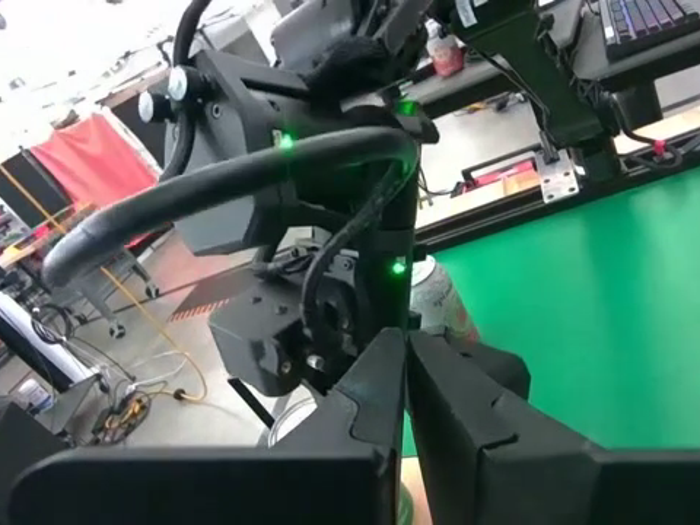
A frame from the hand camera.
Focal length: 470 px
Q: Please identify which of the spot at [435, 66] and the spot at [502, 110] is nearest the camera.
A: The spot at [435, 66]
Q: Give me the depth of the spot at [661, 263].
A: 49.8 centimeters
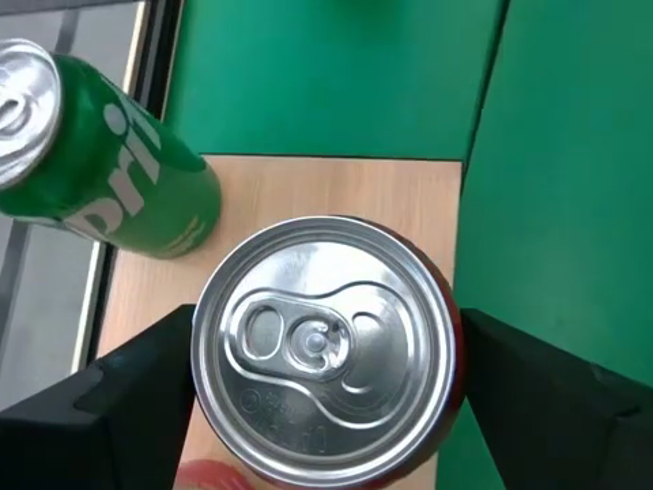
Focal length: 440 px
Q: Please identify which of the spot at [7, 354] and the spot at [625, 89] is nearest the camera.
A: The spot at [625, 89]
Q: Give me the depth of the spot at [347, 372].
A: 8.6 centimeters
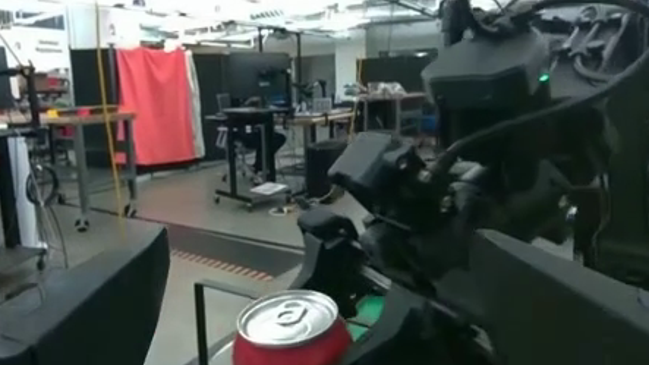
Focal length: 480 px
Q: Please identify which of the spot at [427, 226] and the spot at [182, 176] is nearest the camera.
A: The spot at [427, 226]
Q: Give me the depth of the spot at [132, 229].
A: 380.0 centimeters
